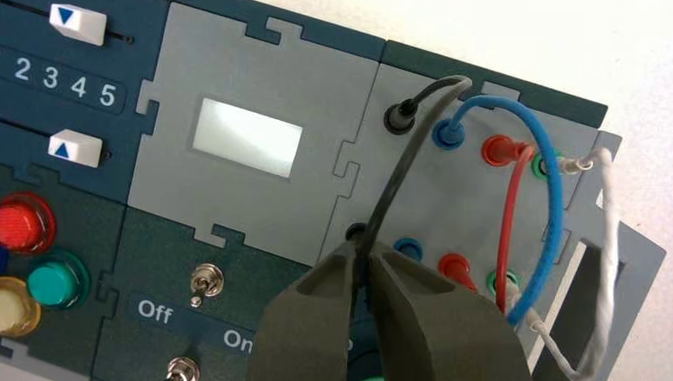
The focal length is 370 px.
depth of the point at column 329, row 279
Around 0.099m.
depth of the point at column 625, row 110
Around 0.230m.
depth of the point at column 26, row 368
Around 0.201m.
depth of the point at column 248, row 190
Around 0.174m.
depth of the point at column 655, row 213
Around 0.238m.
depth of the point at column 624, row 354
Around 0.253m.
